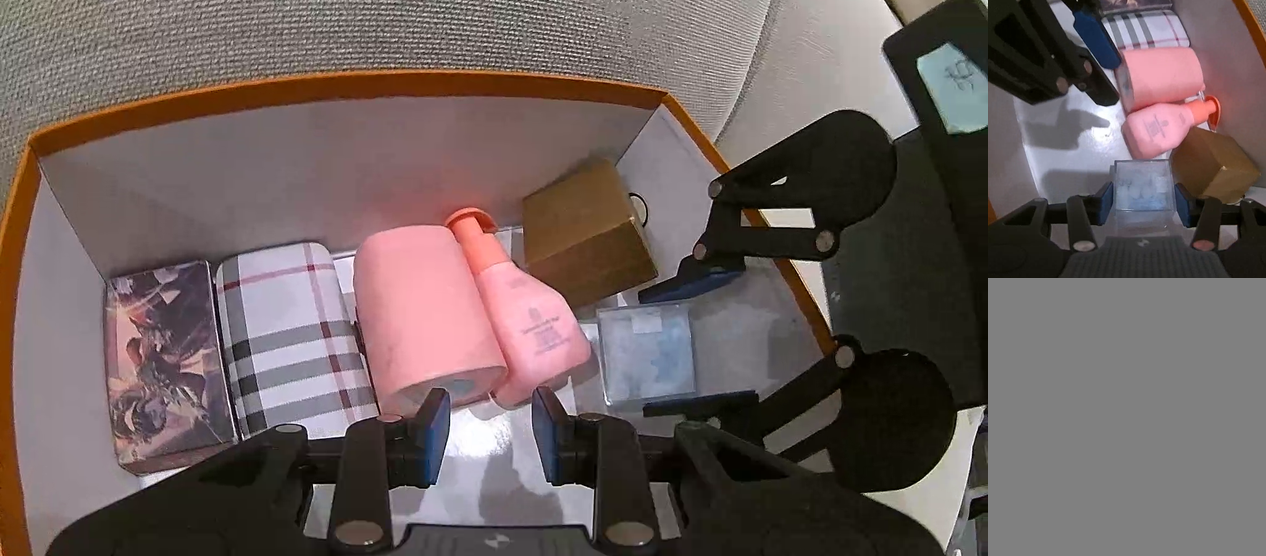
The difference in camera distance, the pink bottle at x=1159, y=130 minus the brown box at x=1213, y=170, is 0.9 inches.
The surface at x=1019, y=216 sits 2.8 inches from the camera.
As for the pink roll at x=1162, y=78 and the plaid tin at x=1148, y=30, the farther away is the plaid tin.
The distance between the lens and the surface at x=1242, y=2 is 4.4 inches.
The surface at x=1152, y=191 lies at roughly 5.3 inches from the camera.
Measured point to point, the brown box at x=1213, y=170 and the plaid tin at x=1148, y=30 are 6.1 inches apart.
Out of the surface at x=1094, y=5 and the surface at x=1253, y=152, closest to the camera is the surface at x=1094, y=5.
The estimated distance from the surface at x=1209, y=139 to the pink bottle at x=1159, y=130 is 1.8 inches.
